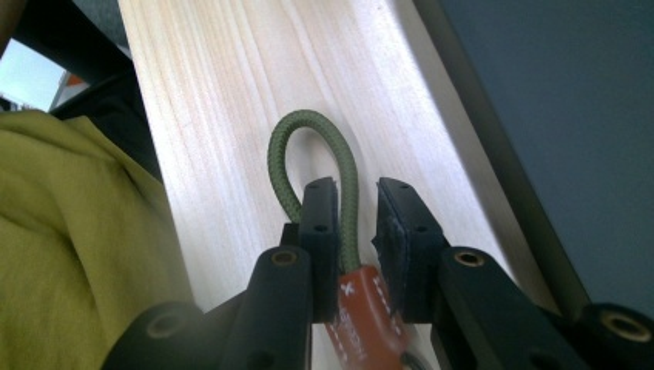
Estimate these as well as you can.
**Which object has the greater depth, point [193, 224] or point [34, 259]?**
point [34, 259]

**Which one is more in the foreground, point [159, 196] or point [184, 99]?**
point [184, 99]

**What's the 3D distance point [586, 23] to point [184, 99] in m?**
0.167

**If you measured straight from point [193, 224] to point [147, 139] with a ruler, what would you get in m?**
0.126

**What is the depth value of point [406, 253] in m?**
0.075

